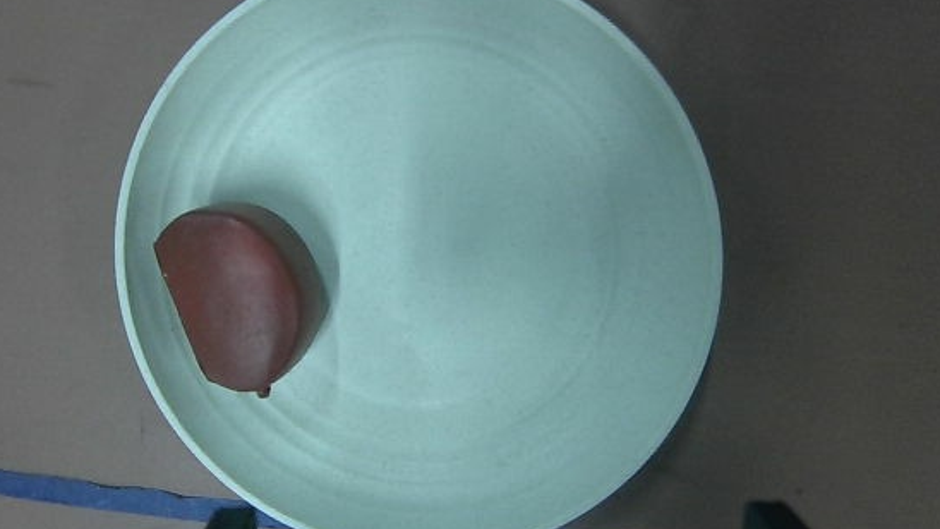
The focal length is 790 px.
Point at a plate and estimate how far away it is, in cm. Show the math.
Pixel: (566, 255)
Edge pixels: (115, 254), (723, 254)
Size in the image = 723 − 115 = 608 px
Actual size ≈ 19.8 cm
Depth = focal length × actual size ÷ size in the image = 790 × 19.8 ÷ 608 = 25.7 cm
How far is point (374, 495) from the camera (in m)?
0.282
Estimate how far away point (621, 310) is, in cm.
27.3
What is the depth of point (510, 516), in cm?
27.0
